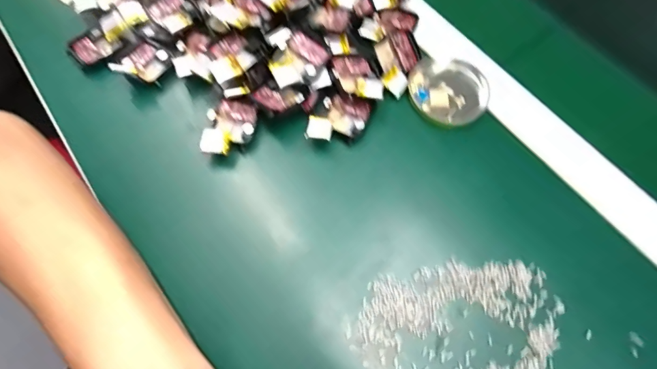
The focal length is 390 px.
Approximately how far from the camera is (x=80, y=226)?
221mm

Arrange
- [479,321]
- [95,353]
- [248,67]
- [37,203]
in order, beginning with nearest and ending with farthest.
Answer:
[95,353], [37,203], [479,321], [248,67]

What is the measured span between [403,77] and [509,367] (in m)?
0.23

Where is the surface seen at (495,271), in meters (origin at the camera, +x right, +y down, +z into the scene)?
(0.116, 0.061, 0.272)

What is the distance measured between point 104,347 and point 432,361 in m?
0.19

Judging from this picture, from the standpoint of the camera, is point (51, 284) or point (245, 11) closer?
point (51, 284)

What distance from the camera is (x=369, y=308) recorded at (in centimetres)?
26.3

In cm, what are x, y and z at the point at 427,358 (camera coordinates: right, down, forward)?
(6.4, 11.2, 25.2)

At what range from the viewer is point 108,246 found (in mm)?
222

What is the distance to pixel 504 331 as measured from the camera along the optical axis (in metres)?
0.26

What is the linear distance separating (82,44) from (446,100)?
0.32m

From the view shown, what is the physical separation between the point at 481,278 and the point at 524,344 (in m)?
0.05

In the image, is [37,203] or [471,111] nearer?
[37,203]

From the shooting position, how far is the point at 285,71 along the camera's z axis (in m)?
0.30

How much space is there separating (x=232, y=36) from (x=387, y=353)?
270mm

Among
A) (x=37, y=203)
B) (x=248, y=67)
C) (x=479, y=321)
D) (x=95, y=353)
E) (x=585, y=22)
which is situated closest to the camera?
(x=95, y=353)

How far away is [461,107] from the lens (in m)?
0.33

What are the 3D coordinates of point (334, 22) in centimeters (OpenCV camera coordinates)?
(0.6, -13.8, 33.3)

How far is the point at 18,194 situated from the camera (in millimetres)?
220

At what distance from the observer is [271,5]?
325 mm

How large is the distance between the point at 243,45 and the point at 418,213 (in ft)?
0.66

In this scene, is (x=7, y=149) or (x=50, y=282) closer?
(x=50, y=282)

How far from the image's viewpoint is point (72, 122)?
0.34 m
